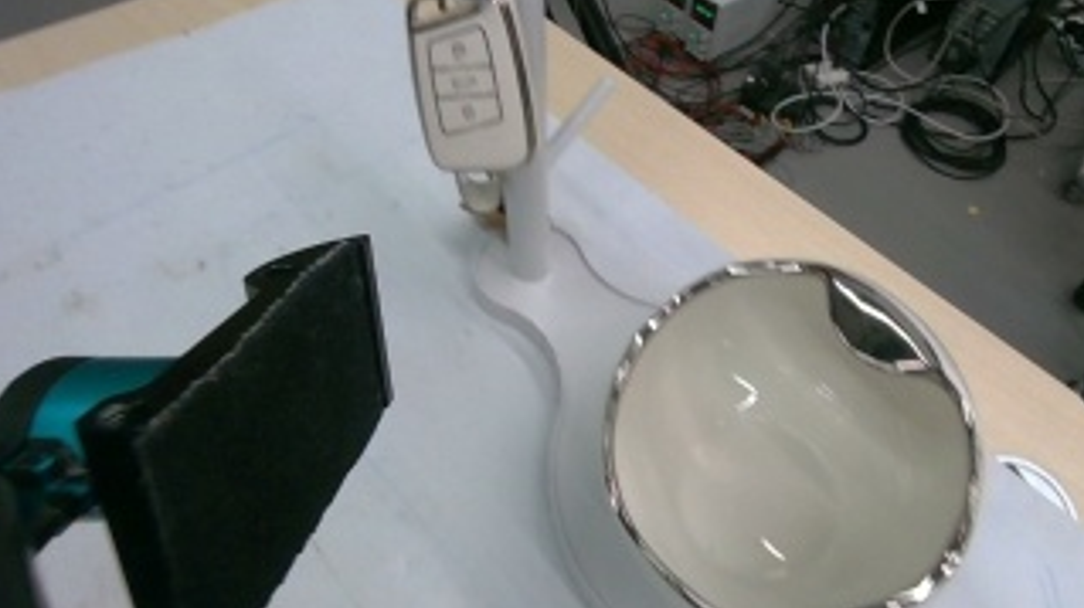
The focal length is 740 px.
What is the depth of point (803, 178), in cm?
135.0
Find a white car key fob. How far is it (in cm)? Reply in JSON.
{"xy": [467, 49], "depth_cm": 24.2}
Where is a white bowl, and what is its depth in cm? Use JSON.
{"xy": [793, 453], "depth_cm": 31.0}
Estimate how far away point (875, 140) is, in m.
1.432
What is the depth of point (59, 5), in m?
1.439
